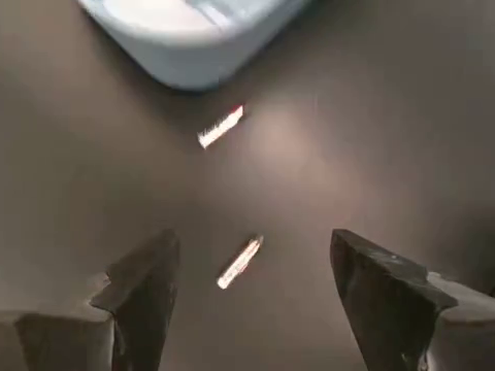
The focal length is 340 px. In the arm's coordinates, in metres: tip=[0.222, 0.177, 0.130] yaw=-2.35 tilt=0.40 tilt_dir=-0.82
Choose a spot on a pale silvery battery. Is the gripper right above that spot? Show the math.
Pale silvery battery: at (239, 262)
Where the gripper would land: (232, 219)
Gap right in the picture ~ 0.005 m
Gap up in the picture ~ -0.033 m
Picture right, in the arm's axes = (cos(yaw), sin(yaw)) = (cos(-2.35), sin(-2.35)) = (-0.703, -0.711)
Picture up, in the arm's axes = (-sin(yaw), cos(yaw)) = (0.711, -0.703)
Move = gap right * picture right + gap up * picture up = 0.005 * (-0.703, -0.711) + (-0.033) * (0.711, -0.703) = (-0.027, 0.020) m
Goal = tip + move = (0.222, 0.177) + (-0.027, 0.020) = (0.195, 0.197) m
Length of the move = sqrt((-0.027)**2 + 0.020**2) = 0.034 m
Lined up (within 0.02 m)? 0.034 >= 0.02, so no
